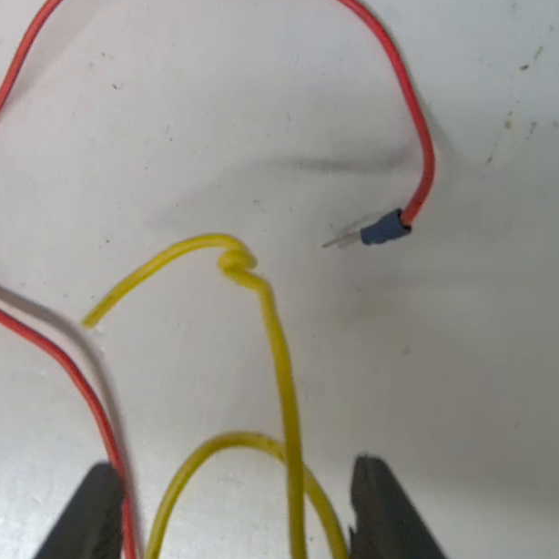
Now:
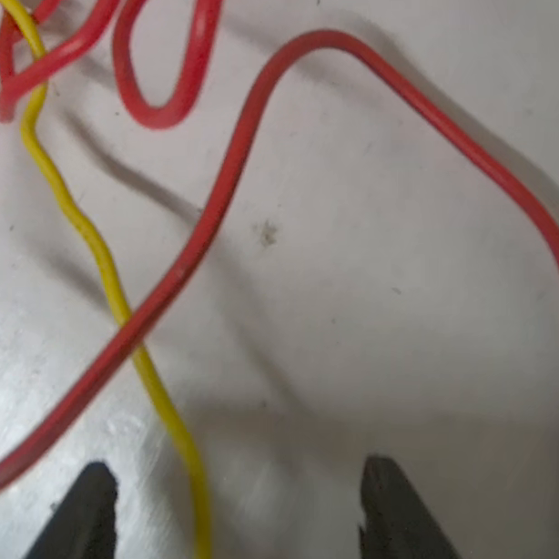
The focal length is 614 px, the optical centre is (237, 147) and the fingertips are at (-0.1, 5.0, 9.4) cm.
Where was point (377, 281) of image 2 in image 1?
out of view
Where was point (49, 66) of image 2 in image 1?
out of view
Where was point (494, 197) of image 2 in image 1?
[18, 343]
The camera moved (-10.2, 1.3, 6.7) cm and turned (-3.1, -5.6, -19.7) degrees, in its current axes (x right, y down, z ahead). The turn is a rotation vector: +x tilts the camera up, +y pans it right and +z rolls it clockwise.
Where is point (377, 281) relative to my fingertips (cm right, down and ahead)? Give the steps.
In image 1: out of view, so can't triangulate
Depth ≈ 10.9 cm
Right of the camera ≈ 2.5 cm
Down from the camera ≈ 2.2 cm
From the fingertips = (right, down, depth) − fingertips = (2.5, 2.2, 10.9) − (-0.1, 5.0, 9.4) = (2.6, -2.8, 1.5) cm
Between the fingers? no
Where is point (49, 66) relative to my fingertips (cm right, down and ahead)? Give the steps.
In image 1: out of view, so can't triangulate
Depth ≈ 11.5 cm
Right of the camera = (x − centre x) × depth ÷ focal length = (49 − 237) × 11.5 ÷ 614 = -3.5 cm
Down from the camera = (y − centre y) × depth ÷ focal length = (66 − 147) × 11.5 ÷ 614 = -1.5 cm
From the fingertips = (right, down, depth) − fingertips = (-3.5, -1.5, 11.5) − (-0.1, 5.0, 9.4) = (-3.4, -6.5, 2.1) cm
Between the fingers? no
